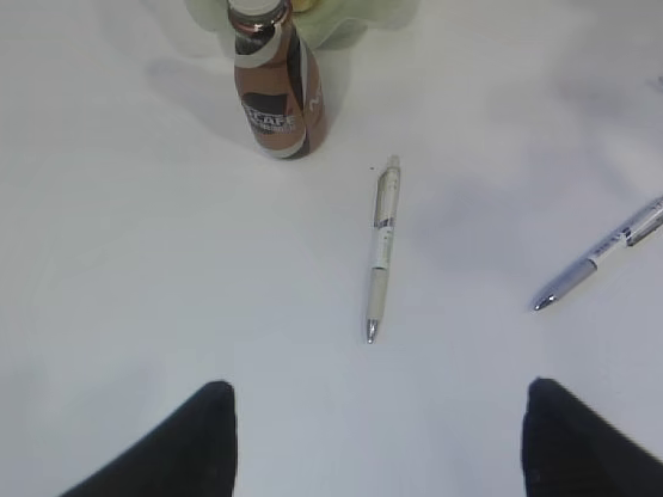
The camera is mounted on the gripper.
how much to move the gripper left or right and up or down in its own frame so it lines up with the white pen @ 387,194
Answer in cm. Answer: Shift 1.0 centimetres to the right and 3.4 centimetres down.
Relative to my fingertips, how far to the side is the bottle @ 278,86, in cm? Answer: My estimate is 6.1 centimetres to the left.
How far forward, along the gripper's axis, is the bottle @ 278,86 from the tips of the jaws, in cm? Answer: It's 29.0 centimetres.
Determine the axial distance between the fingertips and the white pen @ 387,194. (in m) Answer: 0.332 metres from the fingertips.
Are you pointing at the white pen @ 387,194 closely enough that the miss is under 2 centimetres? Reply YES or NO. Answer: NO
